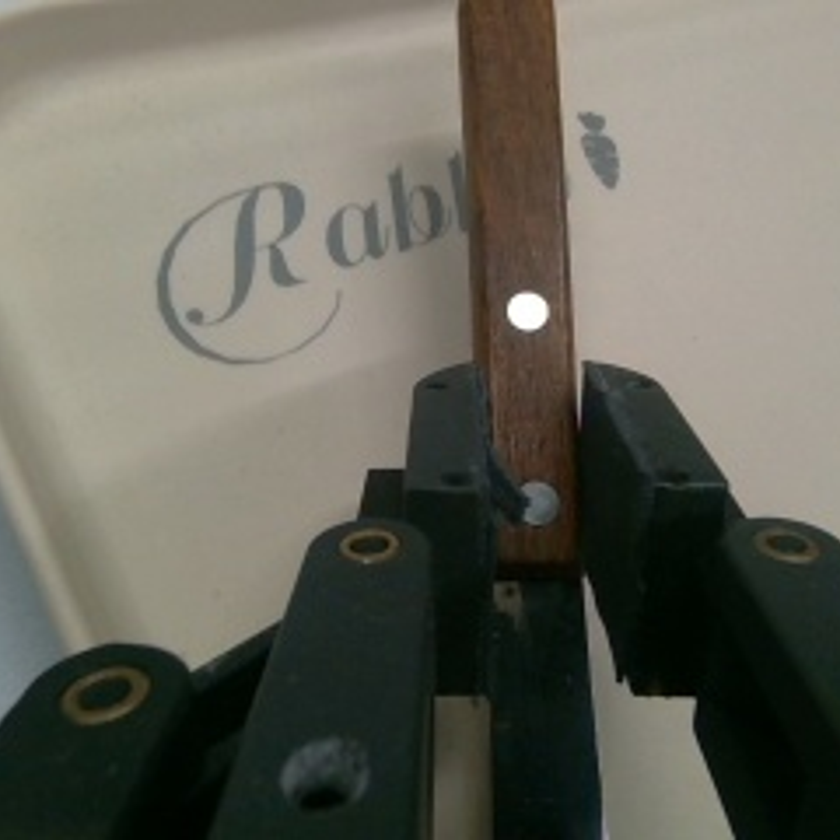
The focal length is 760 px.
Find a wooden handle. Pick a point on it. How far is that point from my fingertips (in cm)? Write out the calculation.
Where the fingertips would meet: pixel (523, 433), depth: about 11.2 cm
Wooden handle: pixel (509, 40), depth: about 11.0 cm
Forward = object depth - fingertip depth = 11.0 - 11.2 = -0.2 cm
Right of the fingertips: about -0.2 cm
Down from the fingertips: about -5.7 cm
Total distance = sqrt(forward^2 + right^2 + down^2) = sqrt((-0.2)^2 + (-0.2)^2 + (-5.7)^2) = 5.7 cm
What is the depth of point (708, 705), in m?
0.076
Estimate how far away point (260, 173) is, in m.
0.134
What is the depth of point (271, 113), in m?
0.139
